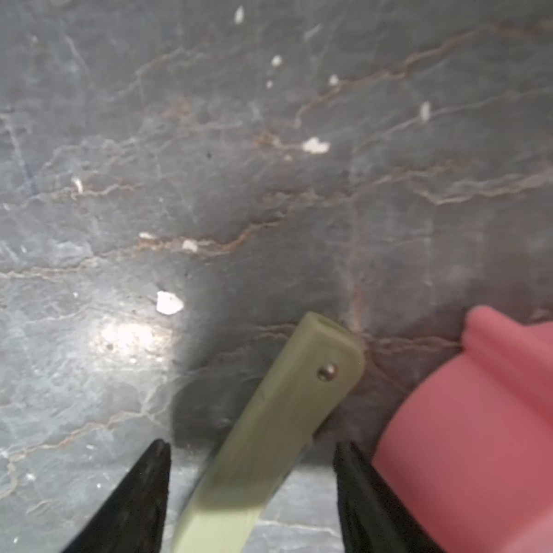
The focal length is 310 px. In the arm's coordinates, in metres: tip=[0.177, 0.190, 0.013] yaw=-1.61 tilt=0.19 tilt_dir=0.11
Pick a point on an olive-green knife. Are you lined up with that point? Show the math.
Olive-green knife: pixel (290, 406)
Going straight down, the gripper lands at: (258, 454)
Offset right in the image ≈ 0.009 m
Offset up in the image ≈ 0.018 m
Image right, in the arm's axes = (cos(yaw), sin(yaw)) = (cos(-1.61), sin(-1.61)) = (-0.039, -0.999)
Image up, in the arm's axes = (-sin(yaw), cos(yaw)) = (0.999, -0.039)
Move = offset right × image right + offset up × image up = 0.009 × (-0.039, -0.999) + 0.018 × (0.999, -0.039) = (0.018, -0.010) m
New position = tip + move = (0.177, 0.190) + (0.018, -0.010) = (0.195, 0.180) m
Distance to move = √(0.018² + (-0.010)²) = 0.021 m
Lined up (within 0.02 m)? 0.021 ≥ 0.02, so no
